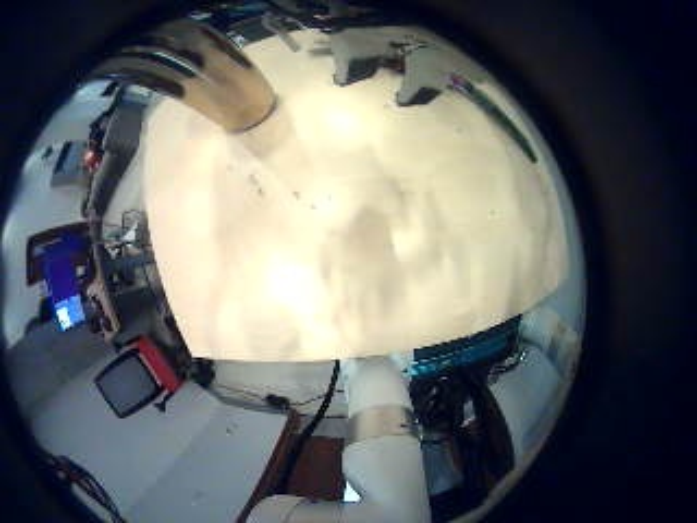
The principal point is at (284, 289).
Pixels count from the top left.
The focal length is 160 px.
Query: distance from the point at (384,373) to the point at (181,277) in centimeters? Leave out the unit.
Result: 41
Query: Quick one: depth of the point at (255,365) in centimeters? Leave out the unit.
Result: 124
Query: Not the pixel distance, the real one: how far is the point at (332,295) from the point at (255,365) in centimeters? Leave out the unit.
Result: 123
Query: Please report the distance between the lens and the point at (384,373). Use centimeters. Leave out the unit.
Result: 20
Query: What's the camera's distance to the point at (332,295) in centimeters? Leave out the unit.
Result: 22
Query: how far away is the point at (205,179) from the point at (160,325)
Use centimeters. Leave out the unit.
Result: 183
Query: how far behind the point at (181,277), depth-wise, is the point at (160,325) in centimeters? Leave out the unit.
Result: 115
